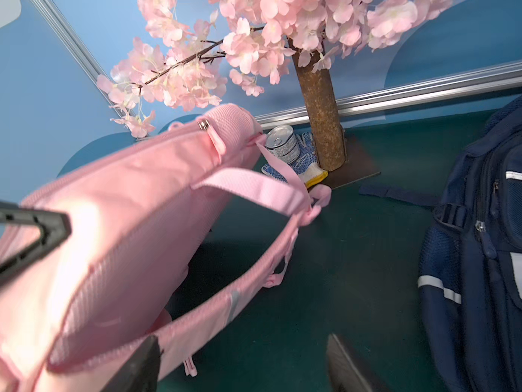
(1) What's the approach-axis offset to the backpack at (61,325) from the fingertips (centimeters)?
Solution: Looks like 4.9 cm.
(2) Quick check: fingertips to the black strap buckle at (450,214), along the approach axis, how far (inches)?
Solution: 9.2 in from the fingertips.
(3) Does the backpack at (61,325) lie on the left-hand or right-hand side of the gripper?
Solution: Pretty sure it's left.
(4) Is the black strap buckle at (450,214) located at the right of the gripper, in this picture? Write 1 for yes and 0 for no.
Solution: 1
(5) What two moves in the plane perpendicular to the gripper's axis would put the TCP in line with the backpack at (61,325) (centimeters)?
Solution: Aligning the claw with the backpack at (61,325) in gripper coordinates takes 11.1 cm to the left and 4.1 cm down.
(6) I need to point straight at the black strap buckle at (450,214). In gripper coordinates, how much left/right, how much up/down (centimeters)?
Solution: Go 27.6 cm to the right and 5.9 cm down.
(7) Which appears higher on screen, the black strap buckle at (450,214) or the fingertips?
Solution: The black strap buckle at (450,214) is higher in the shot.
